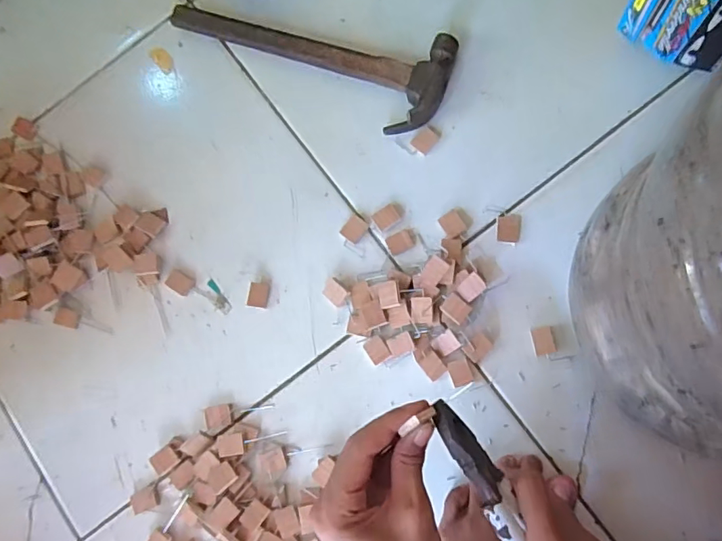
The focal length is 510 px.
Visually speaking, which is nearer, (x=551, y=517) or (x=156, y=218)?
(x=551, y=517)

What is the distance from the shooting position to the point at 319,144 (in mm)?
533

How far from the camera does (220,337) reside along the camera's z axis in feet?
1.69

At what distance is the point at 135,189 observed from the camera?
56.1 centimetres

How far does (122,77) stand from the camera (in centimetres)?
59.6

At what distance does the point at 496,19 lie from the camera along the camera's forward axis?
1.742 feet

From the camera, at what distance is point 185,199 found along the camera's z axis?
553mm

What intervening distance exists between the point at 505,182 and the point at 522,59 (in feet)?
0.42

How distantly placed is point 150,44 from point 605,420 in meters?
0.61

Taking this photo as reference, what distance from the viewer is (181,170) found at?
1.838 ft

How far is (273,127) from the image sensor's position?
0.55 meters

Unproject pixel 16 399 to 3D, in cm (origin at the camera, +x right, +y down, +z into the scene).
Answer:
(-34.0, 13.0, 53.9)

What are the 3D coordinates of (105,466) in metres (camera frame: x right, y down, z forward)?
(-0.242, 0.189, 0.505)

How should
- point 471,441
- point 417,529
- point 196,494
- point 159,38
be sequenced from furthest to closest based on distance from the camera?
point 159,38 → point 196,494 → point 471,441 → point 417,529

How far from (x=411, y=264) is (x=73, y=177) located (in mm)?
367

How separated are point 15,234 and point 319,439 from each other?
0.37m

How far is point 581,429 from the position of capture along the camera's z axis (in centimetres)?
43.8

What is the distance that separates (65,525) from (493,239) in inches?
19.41

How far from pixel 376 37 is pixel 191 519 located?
507mm

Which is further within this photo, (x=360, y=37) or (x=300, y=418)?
(x=360, y=37)

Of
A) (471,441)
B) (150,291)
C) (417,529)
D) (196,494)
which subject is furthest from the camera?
(150,291)

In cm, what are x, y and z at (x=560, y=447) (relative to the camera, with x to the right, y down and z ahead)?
(18.0, 15.9, 43.7)
